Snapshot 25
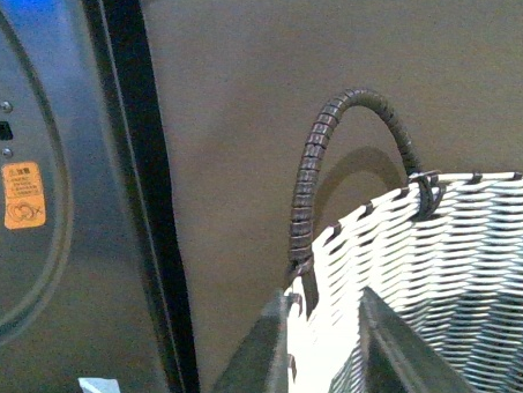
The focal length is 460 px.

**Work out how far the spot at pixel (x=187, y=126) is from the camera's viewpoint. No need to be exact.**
0.36 m

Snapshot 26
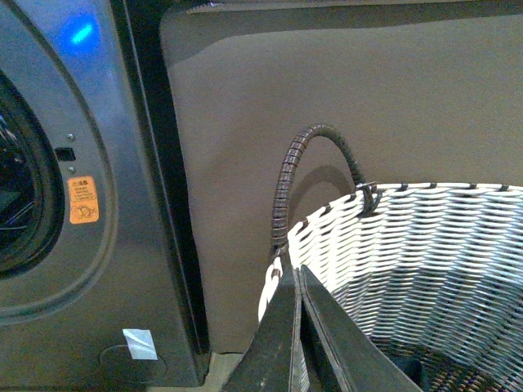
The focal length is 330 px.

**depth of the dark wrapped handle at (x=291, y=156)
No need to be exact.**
0.24 m

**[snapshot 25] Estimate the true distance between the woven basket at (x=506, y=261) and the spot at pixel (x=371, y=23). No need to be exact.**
0.23 m

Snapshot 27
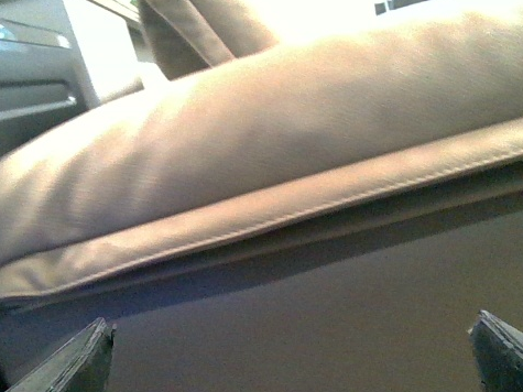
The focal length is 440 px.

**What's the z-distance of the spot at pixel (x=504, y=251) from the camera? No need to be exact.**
0.29 m

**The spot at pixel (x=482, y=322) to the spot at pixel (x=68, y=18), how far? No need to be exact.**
0.89 m

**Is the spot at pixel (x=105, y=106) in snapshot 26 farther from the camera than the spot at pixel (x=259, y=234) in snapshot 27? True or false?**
true

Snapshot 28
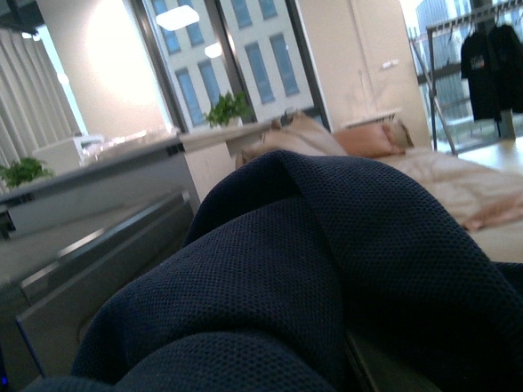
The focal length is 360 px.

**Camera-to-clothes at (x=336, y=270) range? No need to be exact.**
0.08 m

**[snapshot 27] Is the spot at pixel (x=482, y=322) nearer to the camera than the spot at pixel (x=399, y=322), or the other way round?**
the spot at pixel (x=482, y=322)

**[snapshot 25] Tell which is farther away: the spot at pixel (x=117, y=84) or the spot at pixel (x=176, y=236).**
the spot at pixel (x=176, y=236)

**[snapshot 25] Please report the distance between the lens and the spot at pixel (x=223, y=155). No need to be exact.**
0.37 m

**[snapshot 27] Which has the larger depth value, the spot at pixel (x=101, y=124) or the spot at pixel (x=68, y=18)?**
the spot at pixel (x=68, y=18)

